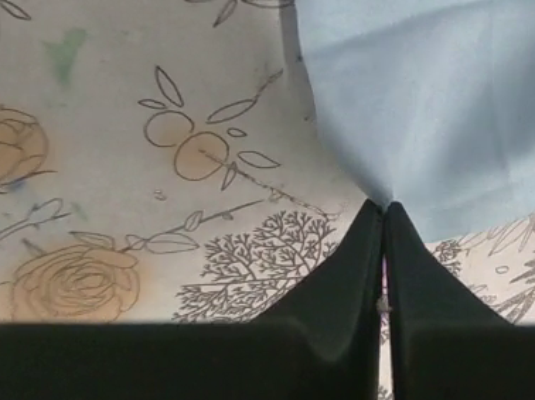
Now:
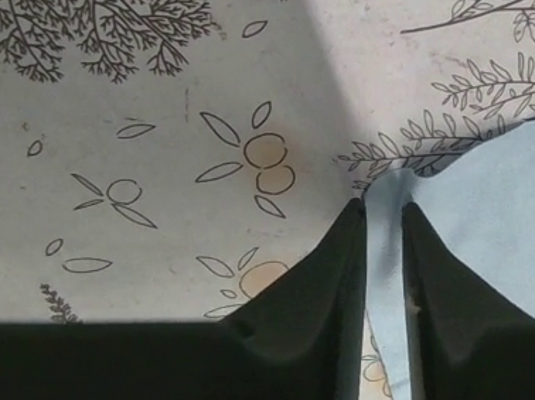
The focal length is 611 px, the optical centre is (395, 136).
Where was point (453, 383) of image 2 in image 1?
on the gripper
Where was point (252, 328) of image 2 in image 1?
on the gripper
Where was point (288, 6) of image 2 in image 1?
out of view
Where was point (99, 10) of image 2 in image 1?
out of view
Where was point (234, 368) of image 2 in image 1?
on the gripper
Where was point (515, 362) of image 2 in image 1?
on the gripper
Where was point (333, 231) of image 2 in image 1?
on the gripper
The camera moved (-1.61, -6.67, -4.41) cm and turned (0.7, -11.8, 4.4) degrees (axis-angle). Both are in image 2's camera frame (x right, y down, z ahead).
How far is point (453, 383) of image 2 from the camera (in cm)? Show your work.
Match in image 1: it moves with the camera, so can't triangulate
Depth ~ 4.6 cm
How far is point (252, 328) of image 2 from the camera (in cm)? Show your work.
Match in image 1: it moves with the camera, so can't triangulate
Depth ~ 7.5 cm
